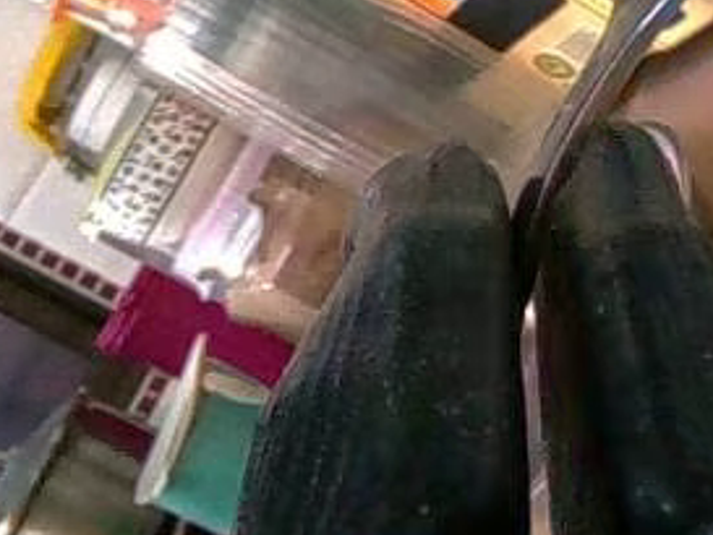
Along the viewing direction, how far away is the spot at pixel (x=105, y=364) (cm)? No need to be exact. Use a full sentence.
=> The spot at pixel (x=105, y=364) lies at roughly 81 centimeters from the camera.
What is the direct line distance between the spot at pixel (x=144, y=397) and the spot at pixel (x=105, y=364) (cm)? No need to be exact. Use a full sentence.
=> The vector from the spot at pixel (x=144, y=397) to the spot at pixel (x=105, y=364) has a length of 4 centimeters.
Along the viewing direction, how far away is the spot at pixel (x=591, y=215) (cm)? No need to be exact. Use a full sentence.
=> The distance between the camera and the spot at pixel (x=591, y=215) comes out to 8 centimeters.
